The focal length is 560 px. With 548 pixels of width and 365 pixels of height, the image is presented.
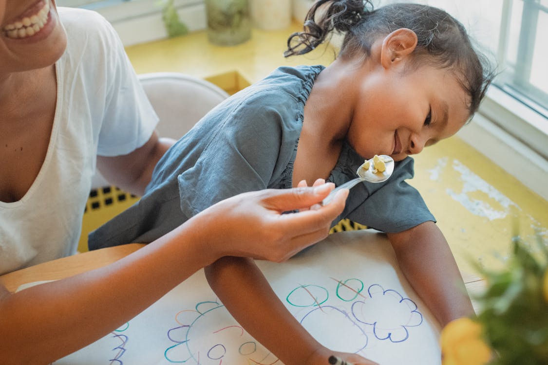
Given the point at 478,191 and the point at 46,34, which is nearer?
the point at 46,34

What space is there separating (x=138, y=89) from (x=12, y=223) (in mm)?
327

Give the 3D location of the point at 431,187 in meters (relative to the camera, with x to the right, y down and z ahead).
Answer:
(0.28, 0.01, 1.01)

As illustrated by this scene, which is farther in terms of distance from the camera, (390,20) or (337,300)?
(390,20)

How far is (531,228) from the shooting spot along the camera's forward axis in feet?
2.88

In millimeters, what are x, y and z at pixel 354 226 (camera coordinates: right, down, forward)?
(145, 78, 1005)

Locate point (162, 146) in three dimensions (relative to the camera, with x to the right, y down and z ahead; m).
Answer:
(-0.20, -0.07, 1.02)

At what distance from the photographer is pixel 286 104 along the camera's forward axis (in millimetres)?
709

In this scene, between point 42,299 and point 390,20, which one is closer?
point 42,299

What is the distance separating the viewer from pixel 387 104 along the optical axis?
75 centimetres

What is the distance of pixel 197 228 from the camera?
0.59 metres

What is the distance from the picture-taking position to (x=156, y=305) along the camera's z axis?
0.68 meters

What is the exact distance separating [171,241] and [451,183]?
595mm

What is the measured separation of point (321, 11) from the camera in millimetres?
950

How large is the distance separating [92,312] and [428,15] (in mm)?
598

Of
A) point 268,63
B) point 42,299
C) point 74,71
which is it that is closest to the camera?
point 42,299

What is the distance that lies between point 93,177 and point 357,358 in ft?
2.64

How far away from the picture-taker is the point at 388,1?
1.18 m

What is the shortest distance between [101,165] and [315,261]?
1.66ft

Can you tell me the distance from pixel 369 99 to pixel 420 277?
0.25 m

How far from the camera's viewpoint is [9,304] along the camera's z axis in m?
0.58

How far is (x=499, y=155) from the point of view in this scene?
1015mm

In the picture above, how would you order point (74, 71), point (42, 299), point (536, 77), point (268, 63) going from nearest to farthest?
point (42, 299)
point (74, 71)
point (536, 77)
point (268, 63)
